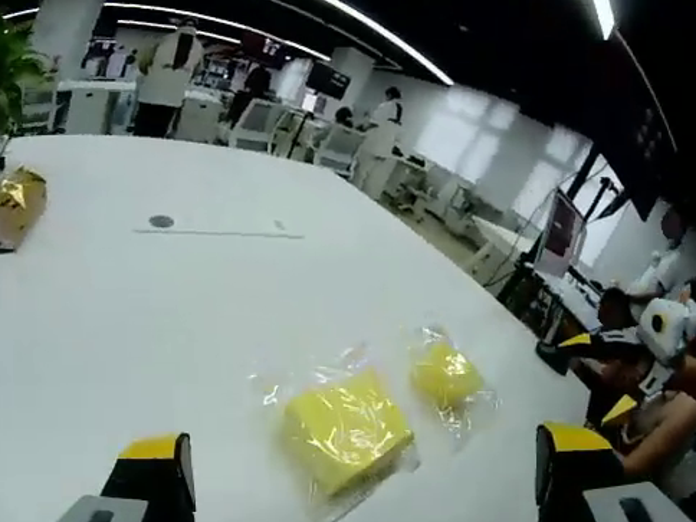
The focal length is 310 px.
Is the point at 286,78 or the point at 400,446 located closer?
the point at 400,446

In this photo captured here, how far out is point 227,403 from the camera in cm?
21.6

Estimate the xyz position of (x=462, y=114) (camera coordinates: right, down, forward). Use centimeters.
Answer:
(204.7, -277.0, 489.6)

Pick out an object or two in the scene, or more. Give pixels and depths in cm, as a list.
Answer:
- round block (446, 376): 29.5 cm
- square block (345, 430): 19.4 cm

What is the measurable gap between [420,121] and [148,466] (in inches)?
248.35

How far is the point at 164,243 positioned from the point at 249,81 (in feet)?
8.770

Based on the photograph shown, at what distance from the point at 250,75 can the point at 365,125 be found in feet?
5.049

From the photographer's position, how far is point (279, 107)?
2421mm

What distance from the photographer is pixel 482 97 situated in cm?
462.3

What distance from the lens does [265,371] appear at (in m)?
0.262

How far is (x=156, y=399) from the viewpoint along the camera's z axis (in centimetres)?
18.6

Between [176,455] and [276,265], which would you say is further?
[276,265]

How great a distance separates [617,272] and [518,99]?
10.719ft

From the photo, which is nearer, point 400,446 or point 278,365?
point 400,446

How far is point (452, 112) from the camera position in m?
5.035

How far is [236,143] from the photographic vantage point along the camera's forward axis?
7.679ft

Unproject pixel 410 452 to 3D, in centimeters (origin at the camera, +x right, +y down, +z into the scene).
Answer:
(5.7, 17.6, 23.8)

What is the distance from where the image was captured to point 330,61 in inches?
234.04
